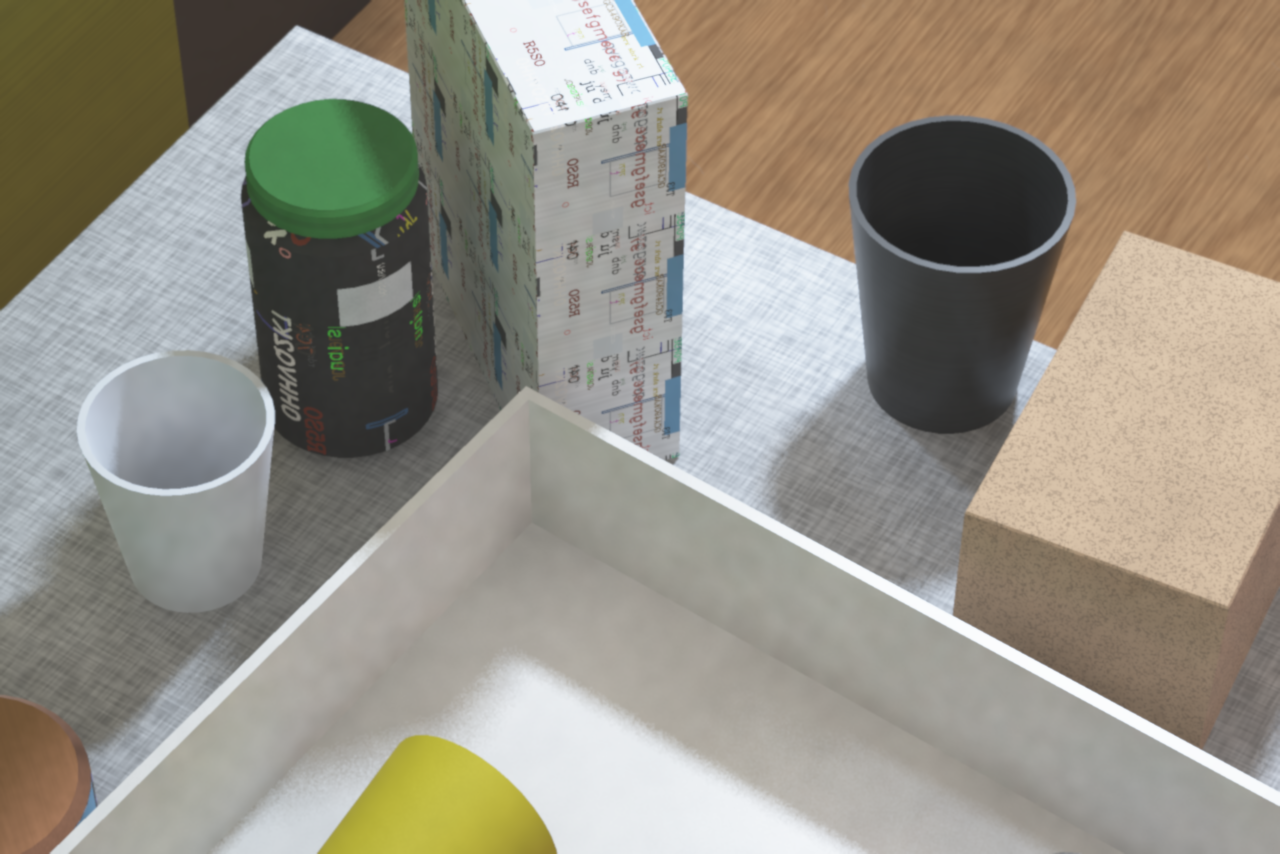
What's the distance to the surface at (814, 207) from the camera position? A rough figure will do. Roughly 9 feet.
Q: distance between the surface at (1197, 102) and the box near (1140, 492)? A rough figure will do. Roughly 6 feet.
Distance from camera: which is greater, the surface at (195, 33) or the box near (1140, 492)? The surface at (195, 33).
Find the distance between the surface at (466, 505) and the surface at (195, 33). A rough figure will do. Roughly 5 feet.
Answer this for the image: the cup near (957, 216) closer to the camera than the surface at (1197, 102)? Yes.
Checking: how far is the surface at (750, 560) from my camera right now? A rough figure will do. Roughly 4 feet.
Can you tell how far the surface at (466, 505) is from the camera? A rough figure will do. Roughly 4 feet.
